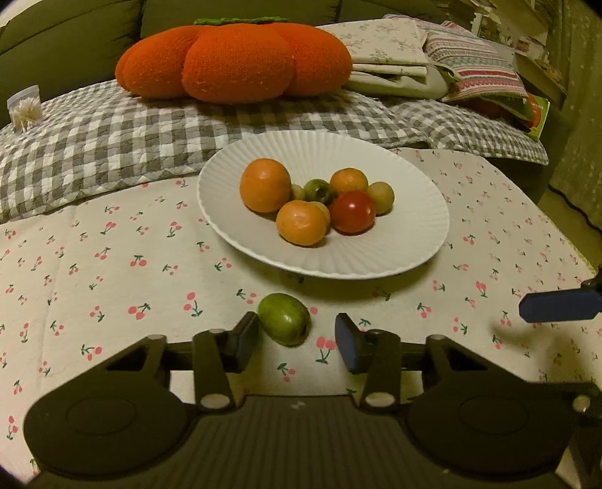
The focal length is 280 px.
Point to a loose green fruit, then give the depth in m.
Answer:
(285,319), 0.148 m

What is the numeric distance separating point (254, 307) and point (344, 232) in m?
0.100

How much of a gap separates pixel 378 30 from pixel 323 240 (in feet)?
1.938

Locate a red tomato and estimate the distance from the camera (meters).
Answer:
(353, 211), 0.212 meters

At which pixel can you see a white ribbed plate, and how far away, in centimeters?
(406, 241), 20.1 centimeters

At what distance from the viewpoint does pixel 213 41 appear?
0.233 metres

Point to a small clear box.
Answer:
(25, 107)

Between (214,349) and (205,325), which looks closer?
(214,349)

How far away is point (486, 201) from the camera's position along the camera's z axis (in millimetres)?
308

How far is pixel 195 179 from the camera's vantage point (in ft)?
0.893

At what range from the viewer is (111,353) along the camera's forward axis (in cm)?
14.1

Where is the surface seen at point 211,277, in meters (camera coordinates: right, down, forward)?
(-0.059, 0.017, 0.189)

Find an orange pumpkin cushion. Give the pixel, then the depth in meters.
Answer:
(233, 56), 0.236 meters

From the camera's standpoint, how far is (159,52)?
0.751 ft

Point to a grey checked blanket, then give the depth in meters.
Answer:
(113, 139), 0.243 meters

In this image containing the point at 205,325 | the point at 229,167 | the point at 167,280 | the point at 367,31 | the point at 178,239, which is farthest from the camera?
the point at 367,31

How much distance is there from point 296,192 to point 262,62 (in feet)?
0.526

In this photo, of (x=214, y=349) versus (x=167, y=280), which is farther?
(x=167, y=280)

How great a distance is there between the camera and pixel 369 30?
18.98 inches

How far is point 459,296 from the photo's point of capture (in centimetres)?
19.6

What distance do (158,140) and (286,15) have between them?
0.634 m

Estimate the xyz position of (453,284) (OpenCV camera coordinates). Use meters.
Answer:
(0.128, 0.026, 0.204)

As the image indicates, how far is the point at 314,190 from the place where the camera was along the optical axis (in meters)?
0.228
